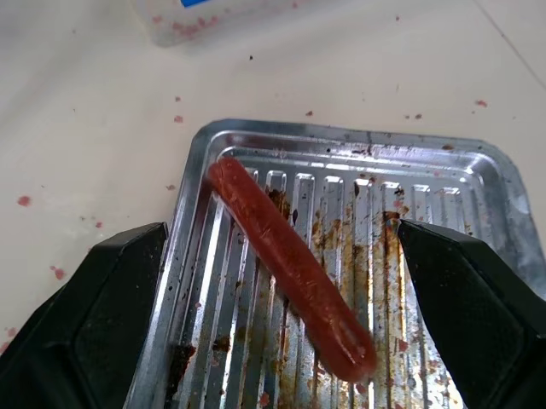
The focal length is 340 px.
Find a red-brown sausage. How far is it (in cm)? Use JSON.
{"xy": [290, 265], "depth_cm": 12.3}
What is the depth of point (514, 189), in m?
0.139
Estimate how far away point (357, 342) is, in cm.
11.3
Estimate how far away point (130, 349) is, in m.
0.072
